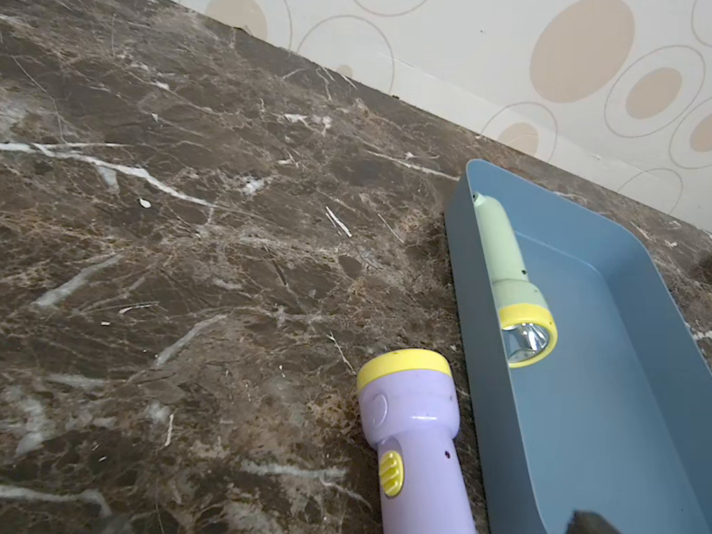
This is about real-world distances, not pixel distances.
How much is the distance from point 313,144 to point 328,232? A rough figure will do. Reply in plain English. It's about 8cm.
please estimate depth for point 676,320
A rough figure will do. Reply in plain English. It's 35cm away.
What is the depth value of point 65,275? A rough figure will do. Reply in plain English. 21cm.
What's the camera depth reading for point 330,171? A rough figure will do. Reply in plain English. Around 34cm.
